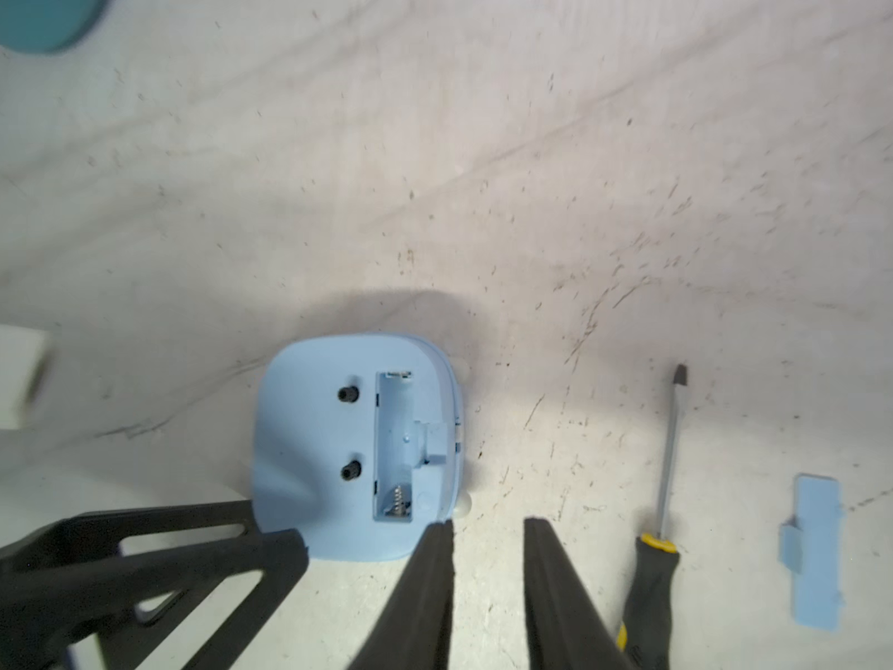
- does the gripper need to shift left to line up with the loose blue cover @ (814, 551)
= No
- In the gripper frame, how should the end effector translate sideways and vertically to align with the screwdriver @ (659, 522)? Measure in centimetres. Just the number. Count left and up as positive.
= (-8.0, -6.5)
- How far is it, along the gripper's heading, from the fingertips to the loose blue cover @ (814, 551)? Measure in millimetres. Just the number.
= 44
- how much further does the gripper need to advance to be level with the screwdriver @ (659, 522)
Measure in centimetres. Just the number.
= 5.6
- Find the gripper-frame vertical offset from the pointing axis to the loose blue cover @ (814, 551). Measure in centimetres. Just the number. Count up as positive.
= -6.7
